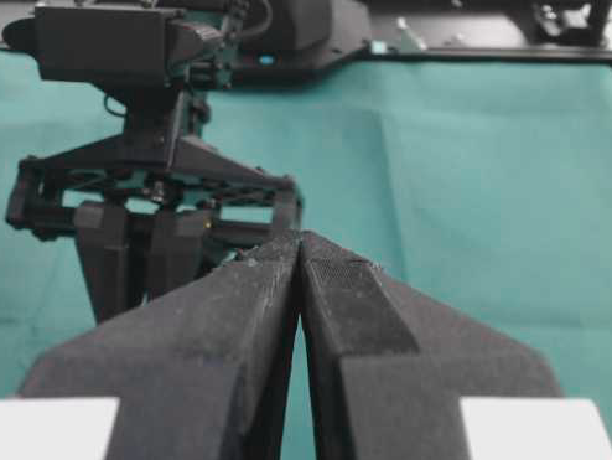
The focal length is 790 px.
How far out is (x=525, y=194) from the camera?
0.569 meters

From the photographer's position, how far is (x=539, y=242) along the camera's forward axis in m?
0.530

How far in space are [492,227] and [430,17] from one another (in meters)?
0.320

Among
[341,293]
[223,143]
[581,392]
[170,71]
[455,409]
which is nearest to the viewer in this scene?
[455,409]

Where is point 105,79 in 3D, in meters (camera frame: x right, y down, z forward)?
(-0.075, -0.056, 0.293)

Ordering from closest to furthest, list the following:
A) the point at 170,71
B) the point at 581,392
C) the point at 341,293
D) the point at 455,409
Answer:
the point at 455,409, the point at 341,293, the point at 170,71, the point at 581,392

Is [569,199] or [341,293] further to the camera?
[569,199]

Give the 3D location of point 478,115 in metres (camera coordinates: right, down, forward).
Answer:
(0.140, -0.093, 0.643)

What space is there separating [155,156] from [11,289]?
21.2cm

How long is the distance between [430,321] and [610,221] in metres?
0.518

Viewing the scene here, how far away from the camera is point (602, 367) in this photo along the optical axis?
1.498 ft

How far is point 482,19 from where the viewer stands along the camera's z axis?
30.89 inches

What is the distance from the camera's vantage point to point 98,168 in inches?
12.80

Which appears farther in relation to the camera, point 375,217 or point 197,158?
point 375,217

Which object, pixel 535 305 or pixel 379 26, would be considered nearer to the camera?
pixel 535 305

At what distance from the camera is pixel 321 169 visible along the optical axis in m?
0.581

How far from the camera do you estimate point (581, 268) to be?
514mm

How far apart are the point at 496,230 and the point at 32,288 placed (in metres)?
0.305

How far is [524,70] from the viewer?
0.701 m

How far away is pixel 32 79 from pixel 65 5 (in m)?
0.411

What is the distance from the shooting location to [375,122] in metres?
0.630

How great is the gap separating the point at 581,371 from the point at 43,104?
1.480ft

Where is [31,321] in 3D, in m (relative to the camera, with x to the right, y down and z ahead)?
(-0.163, 0.054, 0.464)
